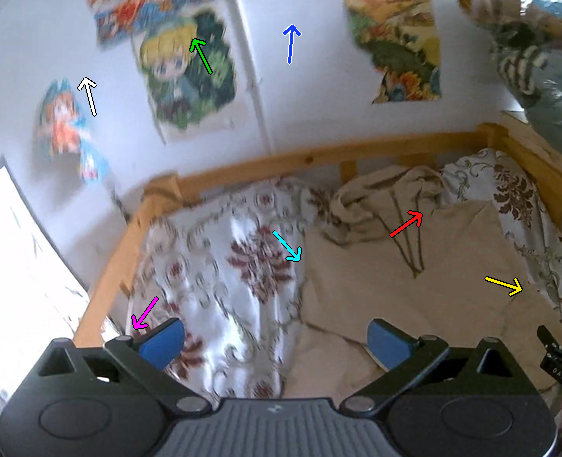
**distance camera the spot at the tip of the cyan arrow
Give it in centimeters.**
around 68.3 centimetres

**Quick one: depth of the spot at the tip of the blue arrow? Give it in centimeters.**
around 61.2 centimetres

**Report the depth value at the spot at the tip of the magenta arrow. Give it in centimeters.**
around 49.8 centimetres

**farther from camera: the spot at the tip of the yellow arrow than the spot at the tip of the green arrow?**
no

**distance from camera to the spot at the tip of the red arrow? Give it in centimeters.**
around 64.7 centimetres

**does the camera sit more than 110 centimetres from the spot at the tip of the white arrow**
no

